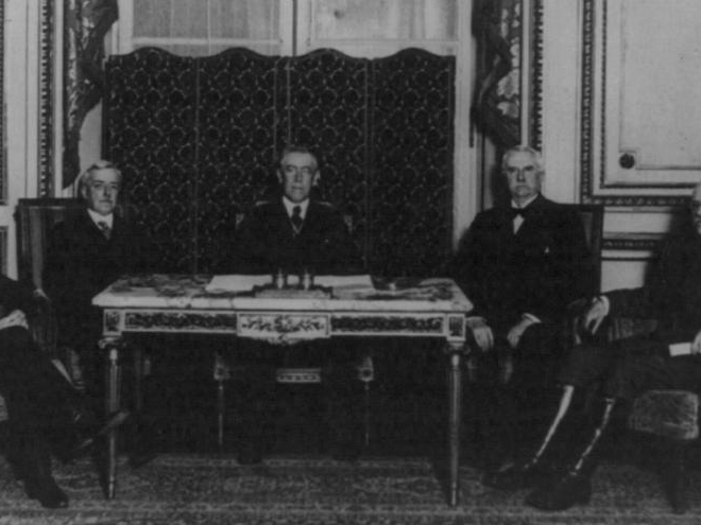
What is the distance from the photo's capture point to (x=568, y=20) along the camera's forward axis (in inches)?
196

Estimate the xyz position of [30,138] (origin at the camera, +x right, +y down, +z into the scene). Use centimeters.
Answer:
(-146, -57, 503)

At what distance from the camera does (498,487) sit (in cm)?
377

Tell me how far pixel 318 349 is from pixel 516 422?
2.65 ft

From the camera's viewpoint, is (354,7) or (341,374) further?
(354,7)

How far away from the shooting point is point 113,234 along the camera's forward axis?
451 centimetres

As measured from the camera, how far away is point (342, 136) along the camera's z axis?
4945mm

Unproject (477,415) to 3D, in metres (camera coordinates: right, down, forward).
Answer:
(0.49, 0.60, 4.30)

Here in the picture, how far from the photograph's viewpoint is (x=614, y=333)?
423 cm

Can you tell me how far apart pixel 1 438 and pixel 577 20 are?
3053 mm

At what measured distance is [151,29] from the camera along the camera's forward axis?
5.18 m

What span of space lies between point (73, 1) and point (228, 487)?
7.94 feet

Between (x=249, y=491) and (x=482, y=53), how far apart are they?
8.09 feet

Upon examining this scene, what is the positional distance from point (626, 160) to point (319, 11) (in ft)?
5.18

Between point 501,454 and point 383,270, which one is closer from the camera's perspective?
point 501,454

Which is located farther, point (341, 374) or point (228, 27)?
point (228, 27)

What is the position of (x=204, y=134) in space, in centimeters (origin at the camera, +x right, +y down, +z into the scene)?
(-65, -58, 495)

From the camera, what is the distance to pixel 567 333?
164 inches

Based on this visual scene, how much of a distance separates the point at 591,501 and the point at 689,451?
36 cm

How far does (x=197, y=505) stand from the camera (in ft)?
11.6

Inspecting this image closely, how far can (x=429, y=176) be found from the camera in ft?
16.3
